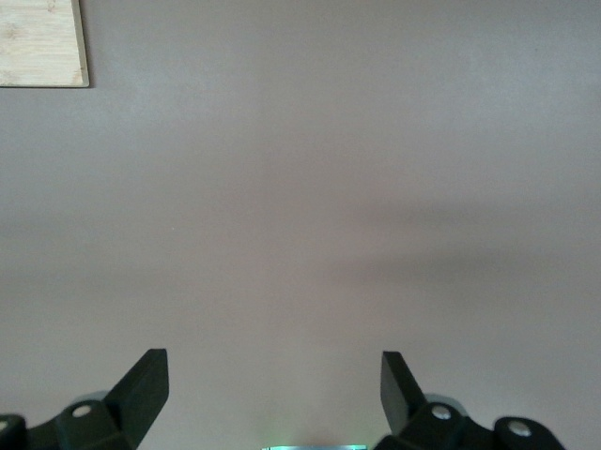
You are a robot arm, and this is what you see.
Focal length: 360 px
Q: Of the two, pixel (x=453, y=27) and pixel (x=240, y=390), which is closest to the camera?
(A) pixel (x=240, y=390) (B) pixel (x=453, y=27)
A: (B) pixel (x=453, y=27)
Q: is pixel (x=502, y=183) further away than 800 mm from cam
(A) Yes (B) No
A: (B) No
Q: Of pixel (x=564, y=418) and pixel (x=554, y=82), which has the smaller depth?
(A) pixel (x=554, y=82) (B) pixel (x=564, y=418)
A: (A) pixel (x=554, y=82)
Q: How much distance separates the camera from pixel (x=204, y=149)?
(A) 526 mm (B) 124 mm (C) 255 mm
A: (A) 526 mm
